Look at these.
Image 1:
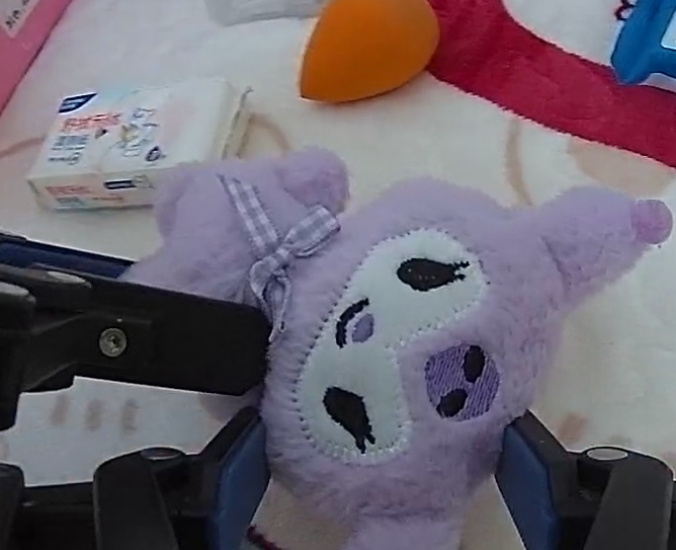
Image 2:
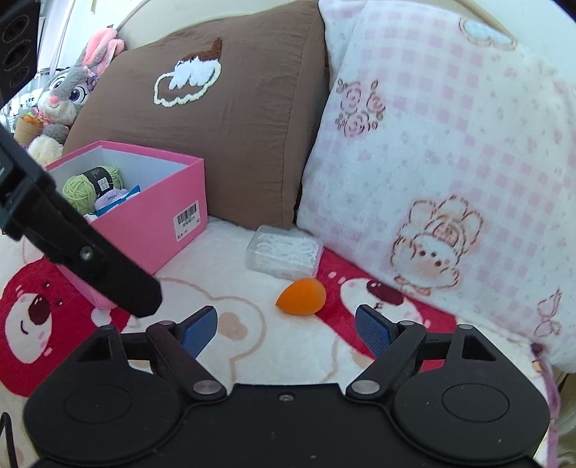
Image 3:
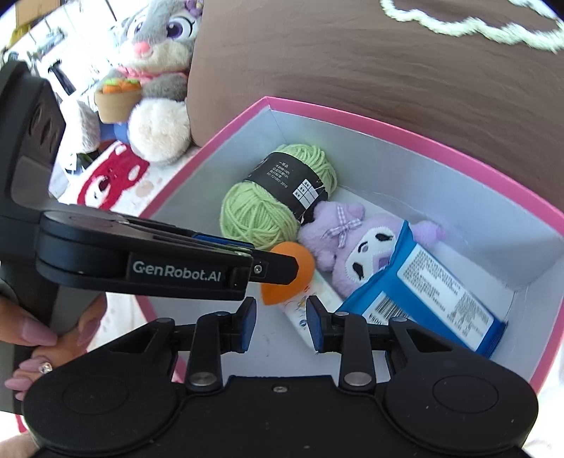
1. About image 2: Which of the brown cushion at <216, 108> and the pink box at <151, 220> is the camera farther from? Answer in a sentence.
The brown cushion is further away.
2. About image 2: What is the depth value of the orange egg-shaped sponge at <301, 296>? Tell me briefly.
Maybe 276 mm.
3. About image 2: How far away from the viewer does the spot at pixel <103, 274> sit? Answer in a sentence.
It's 82 mm away.
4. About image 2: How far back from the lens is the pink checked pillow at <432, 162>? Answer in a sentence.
I'd estimate 255 mm.
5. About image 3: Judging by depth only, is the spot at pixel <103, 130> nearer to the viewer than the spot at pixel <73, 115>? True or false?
False.
